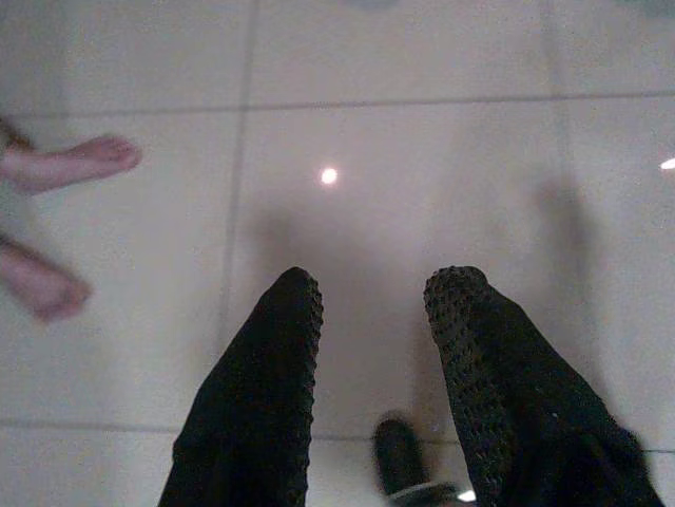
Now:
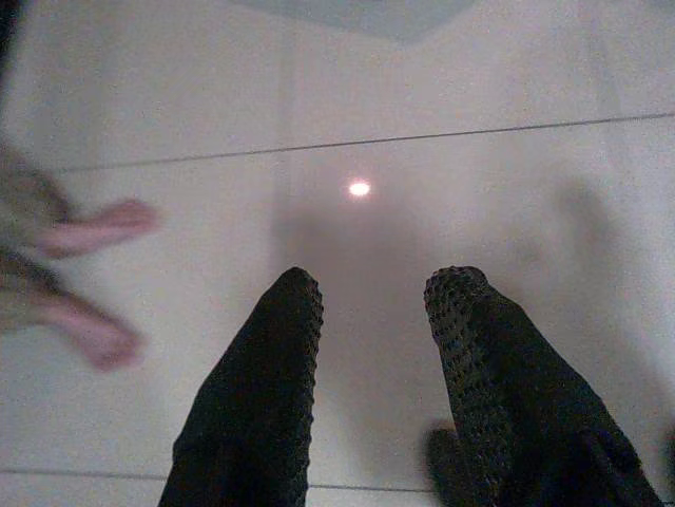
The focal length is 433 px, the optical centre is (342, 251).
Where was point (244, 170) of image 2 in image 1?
[211, 127]
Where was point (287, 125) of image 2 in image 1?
[257, 85]
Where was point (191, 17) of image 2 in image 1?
out of view
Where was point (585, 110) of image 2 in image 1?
[549, 88]
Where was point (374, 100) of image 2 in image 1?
[346, 66]
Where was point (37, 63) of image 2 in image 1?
out of view
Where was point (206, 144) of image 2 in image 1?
[174, 99]
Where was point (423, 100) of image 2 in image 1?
[393, 69]
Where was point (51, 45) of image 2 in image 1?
out of view
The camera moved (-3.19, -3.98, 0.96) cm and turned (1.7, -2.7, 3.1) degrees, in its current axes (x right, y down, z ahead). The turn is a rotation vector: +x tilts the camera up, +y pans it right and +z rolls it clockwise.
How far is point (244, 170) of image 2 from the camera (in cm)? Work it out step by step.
Match in image 1: (211, 127)
Lens distortion: small
With the camera's turn undone = (211, 127) rotated by (-1.7, 2.7, -3.1) degrees = (228, 149)
Shift in y = 149 - 170 = -21 px
Pixels from centre = 149 - 251 = -102 px
Depth = (focal length × move down - pixels from centre × move ahead) / shift = (433 × (-3.98) - (-102) × 0.96) / (-21) = (-1723.34 - (-97.92)) / (-21) = -1625.42 / (-21) = 77.4 cm
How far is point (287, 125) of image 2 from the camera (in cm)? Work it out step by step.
Match in image 1: (257, 85)
Lens distortion: small
With the camera's turn undone = (257, 85) rotated by (-1.7, 2.7, -3.1) degrees = (270, 105)
Shift in y = 105 - 125 = -20 px
Pixels from centre = 105 - 251 = -146 px
Depth = (focal length × move down - pixels from centre × move ahead) / shift = (433 × (-3.98) - (-146) × 0.96) / (-20) = (-1723.34 - (-140.16)) / (-20) = -1583.18 / (-20) = 79.2 cm
